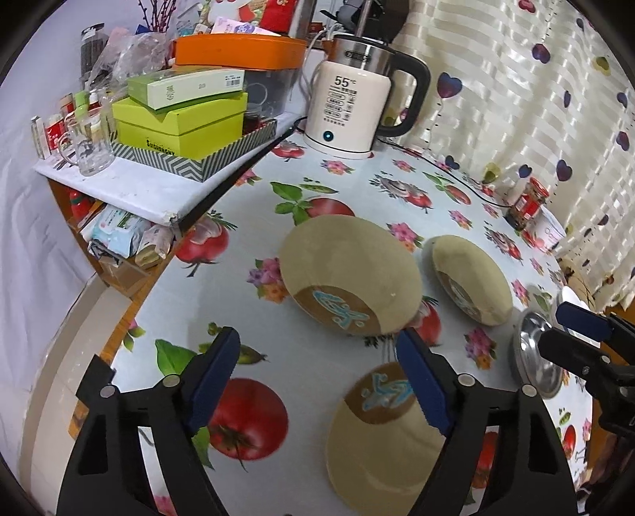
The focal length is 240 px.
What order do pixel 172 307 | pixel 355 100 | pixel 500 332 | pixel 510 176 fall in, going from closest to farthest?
1. pixel 172 307
2. pixel 500 332
3. pixel 355 100
4. pixel 510 176

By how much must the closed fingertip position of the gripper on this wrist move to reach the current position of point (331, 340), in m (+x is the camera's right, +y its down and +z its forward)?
(0.014, 0.030, 0.076)

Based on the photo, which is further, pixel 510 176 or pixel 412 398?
pixel 510 176

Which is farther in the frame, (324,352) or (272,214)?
(272,214)

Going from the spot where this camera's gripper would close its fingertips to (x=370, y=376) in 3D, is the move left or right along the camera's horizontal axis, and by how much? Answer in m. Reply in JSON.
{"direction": "right", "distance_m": 0.044}

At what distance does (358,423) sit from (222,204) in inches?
10.74

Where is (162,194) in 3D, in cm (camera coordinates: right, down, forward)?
(-21.4, -10.1, 28.1)

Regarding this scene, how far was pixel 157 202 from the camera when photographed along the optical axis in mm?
270

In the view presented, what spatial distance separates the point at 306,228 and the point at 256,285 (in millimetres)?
82

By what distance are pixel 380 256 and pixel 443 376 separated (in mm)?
205

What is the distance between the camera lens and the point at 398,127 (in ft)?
1.274

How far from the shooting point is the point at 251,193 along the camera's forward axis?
30.6 cm

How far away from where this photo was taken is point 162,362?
0.161 m

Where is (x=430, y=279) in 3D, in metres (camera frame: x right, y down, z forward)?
(0.139, 0.015, 0.275)

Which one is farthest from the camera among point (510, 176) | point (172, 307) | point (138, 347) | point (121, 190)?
point (510, 176)

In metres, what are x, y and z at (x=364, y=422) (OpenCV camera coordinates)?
(0.038, 0.121, 0.160)

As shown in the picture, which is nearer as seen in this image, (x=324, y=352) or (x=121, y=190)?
(x=324, y=352)

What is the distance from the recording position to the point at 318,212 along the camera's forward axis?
308mm

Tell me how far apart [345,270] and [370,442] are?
16.4 centimetres

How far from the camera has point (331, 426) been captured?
148mm

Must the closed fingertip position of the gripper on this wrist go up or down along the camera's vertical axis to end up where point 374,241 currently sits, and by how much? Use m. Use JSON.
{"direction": "up", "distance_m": 0.064}

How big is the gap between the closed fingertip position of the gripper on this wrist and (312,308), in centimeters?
7.0

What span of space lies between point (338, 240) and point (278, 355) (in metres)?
0.140

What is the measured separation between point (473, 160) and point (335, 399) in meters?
0.654

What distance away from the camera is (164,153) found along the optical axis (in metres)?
0.303

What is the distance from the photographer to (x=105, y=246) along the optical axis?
489 mm

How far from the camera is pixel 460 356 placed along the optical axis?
21.6 cm
